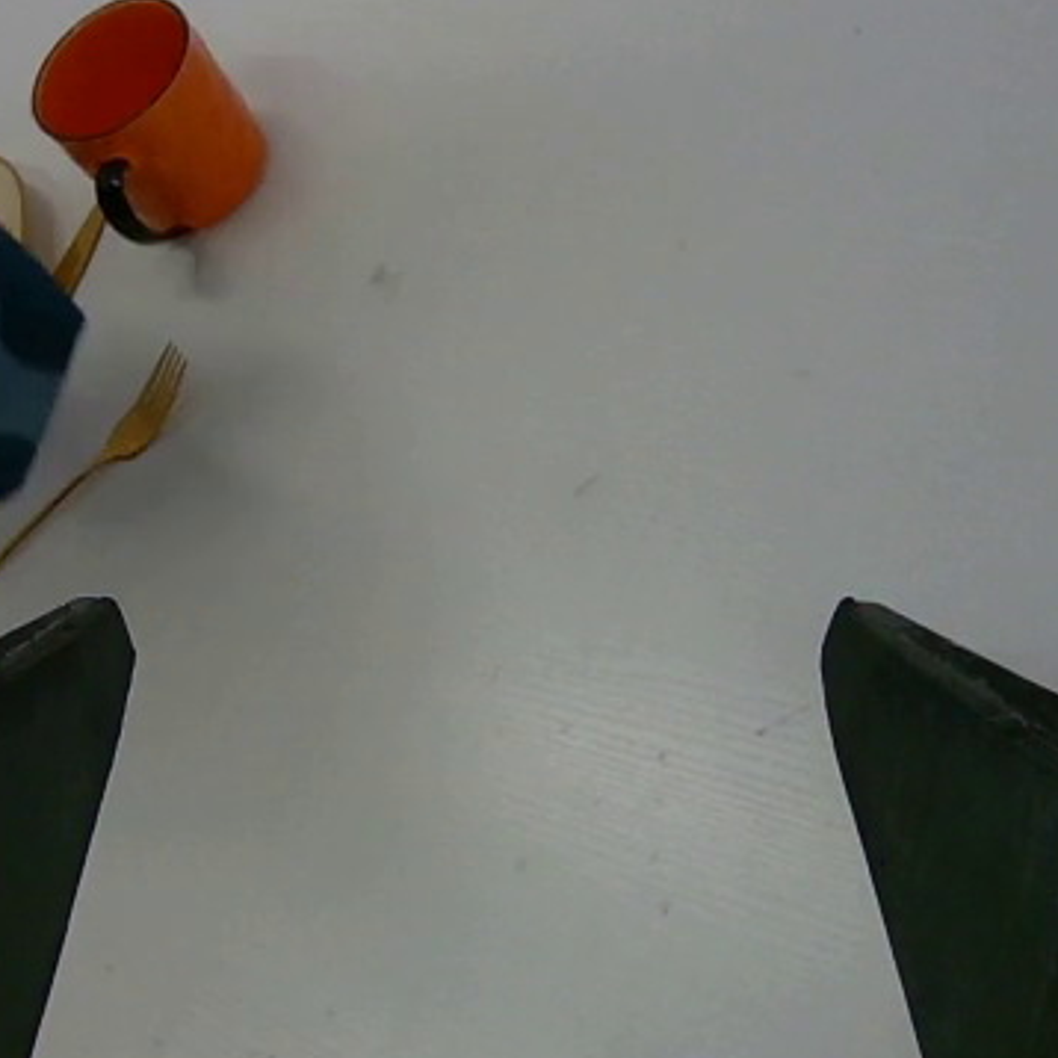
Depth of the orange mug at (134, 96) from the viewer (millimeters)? Around 589 mm
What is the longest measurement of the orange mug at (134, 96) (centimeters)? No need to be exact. Around 12 cm
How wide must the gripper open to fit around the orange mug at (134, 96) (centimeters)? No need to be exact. Around 8 cm
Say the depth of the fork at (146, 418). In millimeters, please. Around 561 mm
